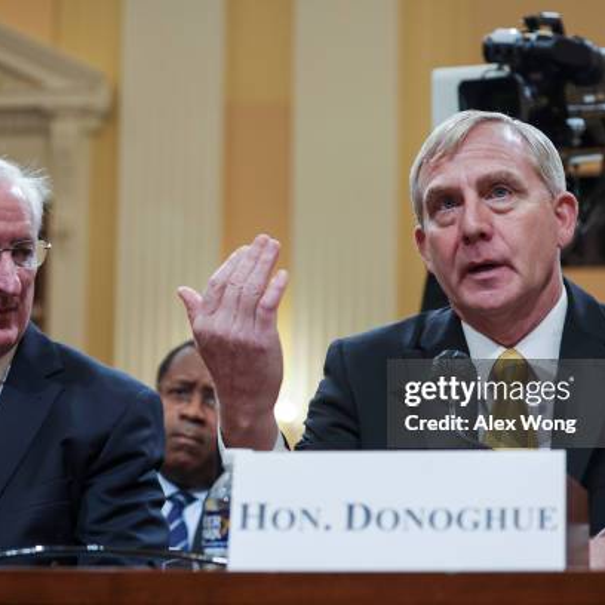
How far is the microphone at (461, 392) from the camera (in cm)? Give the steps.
Edges: (449, 348), (477, 449)
Real span parallel to the image plane ≈ 15.0 cm
Apparent span = √((477 − 449)² + (449 − 348)²) = 105 px
Focal length ≈ 1460 px
Distance = focal length × real span / apparent span = 1460 × 15.0 / 105 = 208.6 cm
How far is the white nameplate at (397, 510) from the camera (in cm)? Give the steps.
Edges: (229, 510), (566, 510)
Real span parallel to the image plane ≈ 32.8 cm
Apparent span = 566 − 229 = 337 px
Distance = focal length × real span / apparent span = 1460 × 32.8 / 337 = 142.1 cm
